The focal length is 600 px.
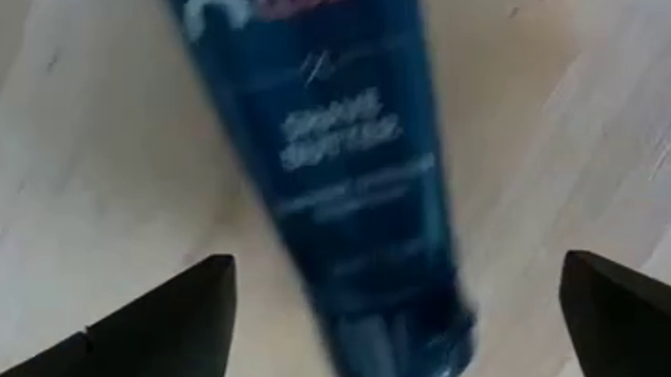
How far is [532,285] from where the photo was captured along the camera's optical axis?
13.3cm

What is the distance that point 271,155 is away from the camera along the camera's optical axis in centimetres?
9.6

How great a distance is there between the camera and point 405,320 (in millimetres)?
98

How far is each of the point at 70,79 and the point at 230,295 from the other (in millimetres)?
47

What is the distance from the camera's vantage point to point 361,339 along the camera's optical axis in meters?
0.100

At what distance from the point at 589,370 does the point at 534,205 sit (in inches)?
1.37

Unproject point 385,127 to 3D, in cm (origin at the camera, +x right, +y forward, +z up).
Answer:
(0.8, 9.4, 1.0)

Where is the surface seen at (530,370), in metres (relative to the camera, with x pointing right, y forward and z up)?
(0.047, 0.143, -0.044)

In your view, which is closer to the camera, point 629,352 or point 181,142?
point 629,352

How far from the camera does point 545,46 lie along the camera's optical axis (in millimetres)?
111

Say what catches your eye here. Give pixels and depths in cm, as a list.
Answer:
- dark blue tube [295,114]: 9.3 cm

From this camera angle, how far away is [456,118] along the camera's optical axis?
115mm

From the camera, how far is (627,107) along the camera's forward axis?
0.118m

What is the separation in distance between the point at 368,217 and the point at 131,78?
1.92 inches

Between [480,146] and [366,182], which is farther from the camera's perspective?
[480,146]

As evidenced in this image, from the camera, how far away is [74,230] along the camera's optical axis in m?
0.117

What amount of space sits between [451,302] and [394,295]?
0.010 meters
